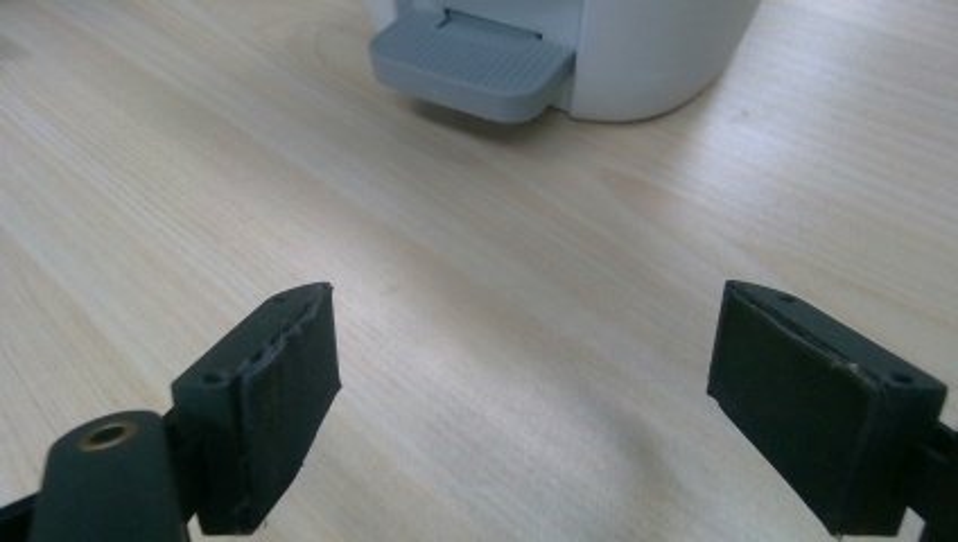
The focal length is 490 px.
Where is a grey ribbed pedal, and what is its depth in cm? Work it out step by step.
Location: (473, 64)
Edge pixels: (373, 38), (558, 88)
Span in the image = sqrt((558 - 373)^2 + (88 - 38)^2) = 192 px
Actual span ≈ 7.0 cm
Depth = focal length * actual span / span in the image = 490 * 7.0 / 192 = 17.9 cm
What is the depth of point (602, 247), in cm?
16.2
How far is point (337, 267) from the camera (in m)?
0.157
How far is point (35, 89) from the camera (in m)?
0.213
